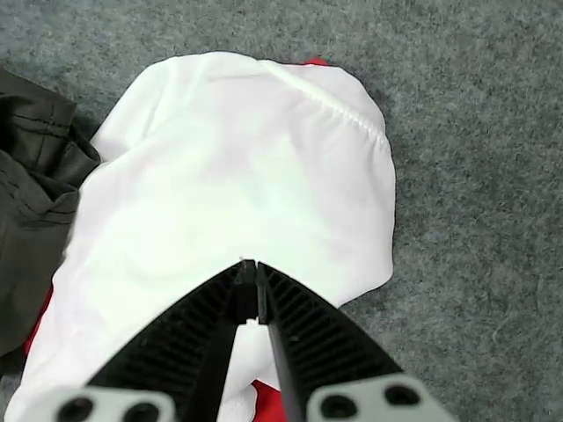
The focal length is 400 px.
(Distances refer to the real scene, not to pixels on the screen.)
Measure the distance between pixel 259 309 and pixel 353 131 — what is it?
11.4 centimetres

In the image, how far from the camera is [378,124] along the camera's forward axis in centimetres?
20.6

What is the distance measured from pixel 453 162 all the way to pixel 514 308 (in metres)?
0.092

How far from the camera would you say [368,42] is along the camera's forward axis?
0.733ft

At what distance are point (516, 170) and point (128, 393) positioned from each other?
0.748 ft

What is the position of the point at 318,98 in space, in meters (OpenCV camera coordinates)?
(0.024, -0.055, 0.201)

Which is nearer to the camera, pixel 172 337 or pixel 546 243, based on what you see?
pixel 172 337

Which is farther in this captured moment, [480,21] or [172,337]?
[480,21]

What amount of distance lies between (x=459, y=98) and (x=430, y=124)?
0.021 metres

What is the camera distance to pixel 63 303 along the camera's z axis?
0.699 feet

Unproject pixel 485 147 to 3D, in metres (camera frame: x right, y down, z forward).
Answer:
(0.120, -0.033, 0.224)

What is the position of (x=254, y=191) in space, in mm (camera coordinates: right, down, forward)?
(-8, -7, 189)

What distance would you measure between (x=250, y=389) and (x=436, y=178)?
5.95 inches

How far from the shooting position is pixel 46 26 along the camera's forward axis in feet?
0.764

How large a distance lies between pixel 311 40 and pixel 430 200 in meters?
0.113

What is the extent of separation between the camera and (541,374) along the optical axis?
9.21 inches

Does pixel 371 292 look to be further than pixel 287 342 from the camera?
Yes

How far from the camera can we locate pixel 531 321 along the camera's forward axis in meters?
0.231

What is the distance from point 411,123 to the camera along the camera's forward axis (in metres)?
0.225

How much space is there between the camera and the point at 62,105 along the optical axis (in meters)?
0.213

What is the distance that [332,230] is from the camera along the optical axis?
18.6 cm
